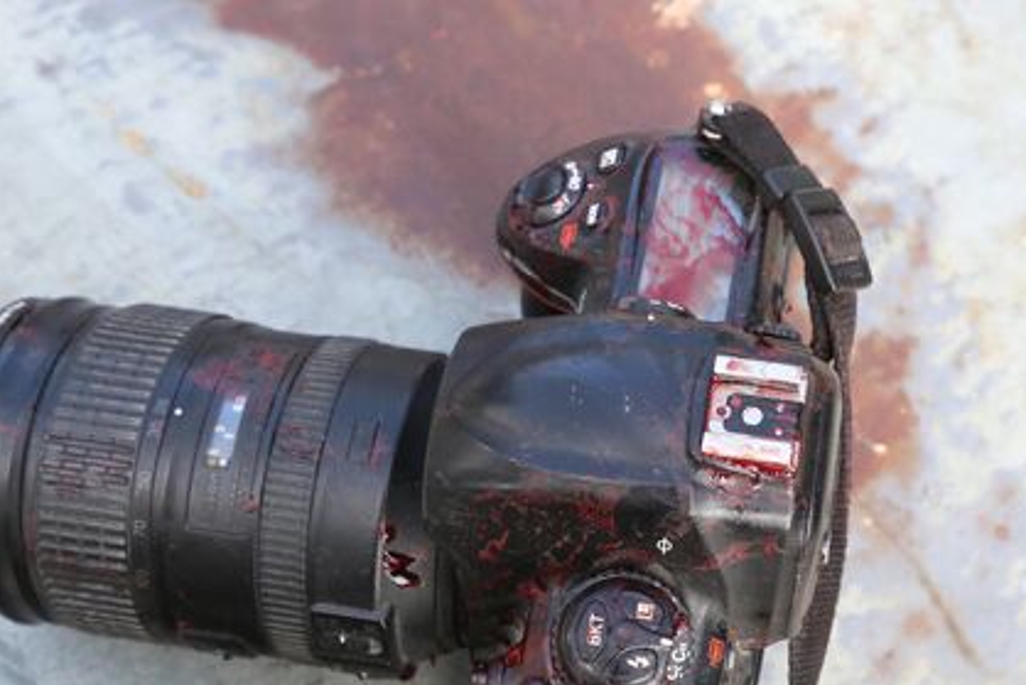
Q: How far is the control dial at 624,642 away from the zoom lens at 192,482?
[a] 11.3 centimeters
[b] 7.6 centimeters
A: a
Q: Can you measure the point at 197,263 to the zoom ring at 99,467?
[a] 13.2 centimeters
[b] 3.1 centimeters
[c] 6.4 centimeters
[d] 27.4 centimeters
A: a
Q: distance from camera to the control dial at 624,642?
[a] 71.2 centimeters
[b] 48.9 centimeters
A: b
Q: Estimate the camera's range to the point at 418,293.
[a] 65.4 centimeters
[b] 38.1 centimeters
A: a
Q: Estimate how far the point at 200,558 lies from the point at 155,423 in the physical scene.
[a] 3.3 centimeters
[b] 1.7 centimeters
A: a
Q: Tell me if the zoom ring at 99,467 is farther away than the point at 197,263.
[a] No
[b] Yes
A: a
